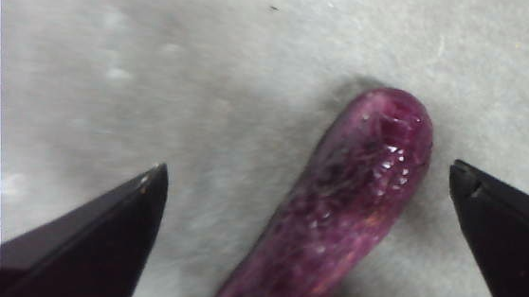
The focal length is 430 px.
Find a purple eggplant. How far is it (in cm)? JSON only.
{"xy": [367, 165], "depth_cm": 15.7}
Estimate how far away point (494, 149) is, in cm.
18.0
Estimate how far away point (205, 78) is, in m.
0.219
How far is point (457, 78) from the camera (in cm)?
18.9
